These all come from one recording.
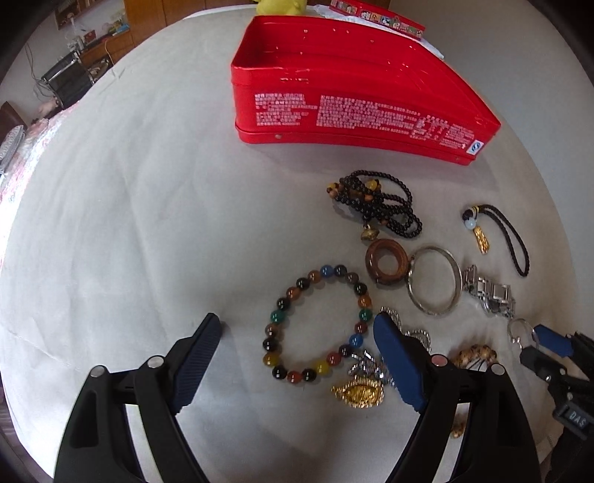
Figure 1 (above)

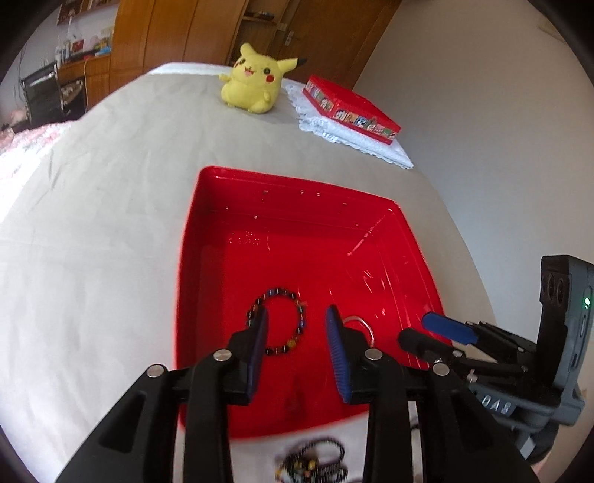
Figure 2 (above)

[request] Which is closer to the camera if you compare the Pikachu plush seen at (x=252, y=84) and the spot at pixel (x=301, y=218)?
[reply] the spot at pixel (x=301, y=218)
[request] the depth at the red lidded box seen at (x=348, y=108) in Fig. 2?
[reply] 46.5 cm
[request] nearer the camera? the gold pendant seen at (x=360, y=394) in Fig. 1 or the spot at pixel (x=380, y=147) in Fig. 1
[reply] the gold pendant seen at (x=360, y=394) in Fig. 1
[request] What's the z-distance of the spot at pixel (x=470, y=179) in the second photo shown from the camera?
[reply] 88.8 cm
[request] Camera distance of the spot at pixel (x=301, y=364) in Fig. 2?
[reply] 19.7 cm
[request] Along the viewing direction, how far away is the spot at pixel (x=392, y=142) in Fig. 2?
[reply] 60.6 cm
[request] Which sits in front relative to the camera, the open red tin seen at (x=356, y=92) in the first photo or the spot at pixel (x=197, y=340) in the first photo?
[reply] the spot at pixel (x=197, y=340) in the first photo
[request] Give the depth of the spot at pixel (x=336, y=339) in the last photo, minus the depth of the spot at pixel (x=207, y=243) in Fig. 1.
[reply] -4.0 cm
